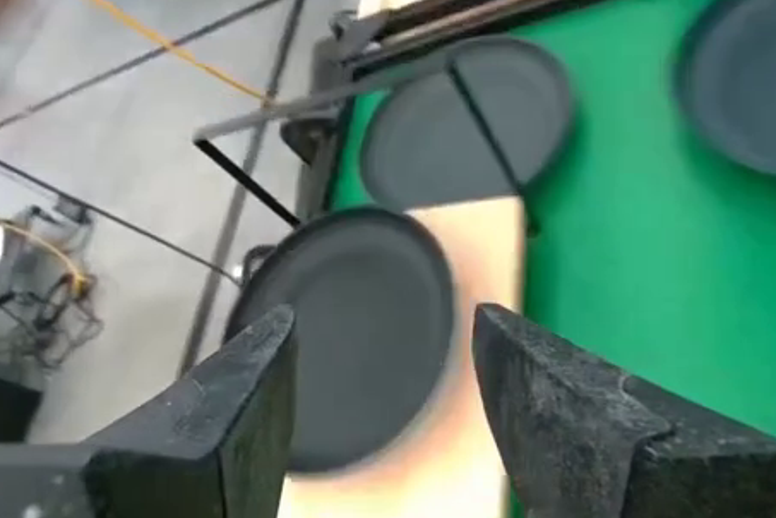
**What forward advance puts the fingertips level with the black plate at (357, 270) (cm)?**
27.5

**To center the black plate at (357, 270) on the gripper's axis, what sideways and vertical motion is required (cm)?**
right by 0.3, down by 10.2

